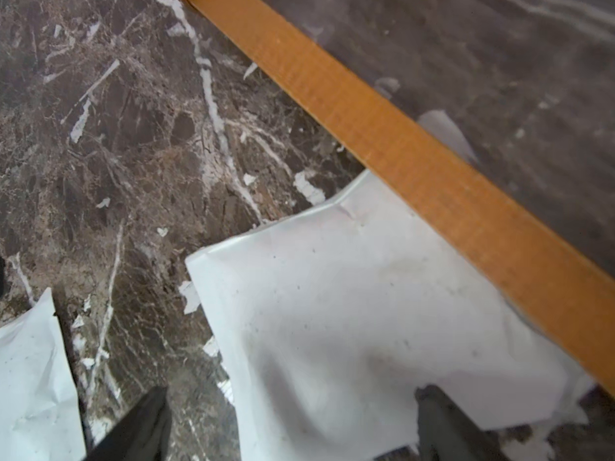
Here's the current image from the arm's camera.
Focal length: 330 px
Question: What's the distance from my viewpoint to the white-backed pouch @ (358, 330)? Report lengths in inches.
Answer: The camera is 4.7 inches from the white-backed pouch @ (358, 330).

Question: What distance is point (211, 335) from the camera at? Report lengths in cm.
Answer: That's 14.7 centimeters.

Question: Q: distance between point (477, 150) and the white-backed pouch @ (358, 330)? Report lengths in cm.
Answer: About 7.4 centimeters.

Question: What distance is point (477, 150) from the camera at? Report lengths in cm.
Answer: Depth: 12.2 centimeters.

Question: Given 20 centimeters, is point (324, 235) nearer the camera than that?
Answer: yep

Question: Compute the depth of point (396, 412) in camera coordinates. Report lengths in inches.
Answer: Estimated at 4.5 inches.

